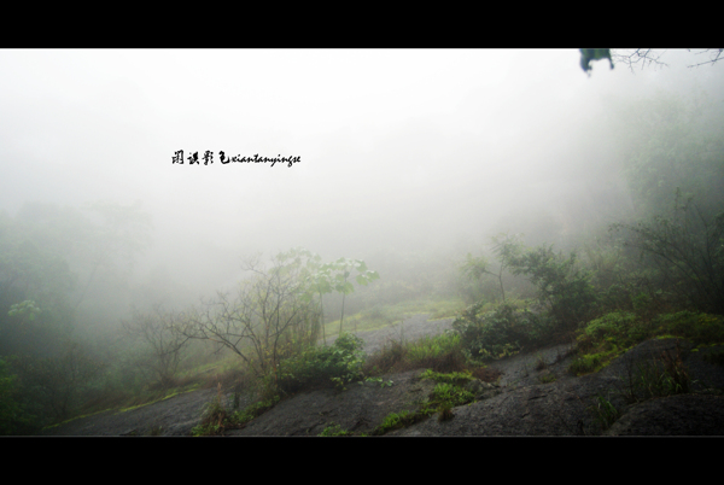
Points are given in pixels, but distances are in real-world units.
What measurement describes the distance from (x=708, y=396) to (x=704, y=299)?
2516mm

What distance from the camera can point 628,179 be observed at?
7.68m

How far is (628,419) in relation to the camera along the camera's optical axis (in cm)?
143

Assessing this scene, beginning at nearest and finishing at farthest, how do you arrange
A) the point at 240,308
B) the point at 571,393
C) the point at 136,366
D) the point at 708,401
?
the point at 708,401, the point at 571,393, the point at 240,308, the point at 136,366

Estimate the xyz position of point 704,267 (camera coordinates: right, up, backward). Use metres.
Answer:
(4.96, -0.36, -3.51)

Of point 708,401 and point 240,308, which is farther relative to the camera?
point 240,308

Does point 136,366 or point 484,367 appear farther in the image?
point 136,366

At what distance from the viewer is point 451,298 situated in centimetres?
816

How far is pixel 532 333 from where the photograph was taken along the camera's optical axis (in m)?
3.63

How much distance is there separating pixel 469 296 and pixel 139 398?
7.98 meters

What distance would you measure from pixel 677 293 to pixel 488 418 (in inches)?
141

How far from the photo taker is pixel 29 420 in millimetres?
3398

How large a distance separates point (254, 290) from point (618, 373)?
4.26 metres

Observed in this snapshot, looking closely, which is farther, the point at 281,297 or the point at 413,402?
the point at 281,297

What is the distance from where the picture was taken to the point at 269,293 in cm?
364

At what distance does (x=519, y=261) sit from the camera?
4273 millimetres

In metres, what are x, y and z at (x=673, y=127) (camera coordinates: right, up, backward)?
(9.16, 3.38, -7.11)

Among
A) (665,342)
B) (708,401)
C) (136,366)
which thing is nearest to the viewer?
(708,401)

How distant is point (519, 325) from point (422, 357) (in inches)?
66.6

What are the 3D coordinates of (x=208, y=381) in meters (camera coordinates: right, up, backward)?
(-2.90, -2.62, -4.56)

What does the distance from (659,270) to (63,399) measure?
10.2 meters

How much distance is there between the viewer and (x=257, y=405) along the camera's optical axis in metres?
3.05

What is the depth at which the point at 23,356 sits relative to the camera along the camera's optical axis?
4.40 metres
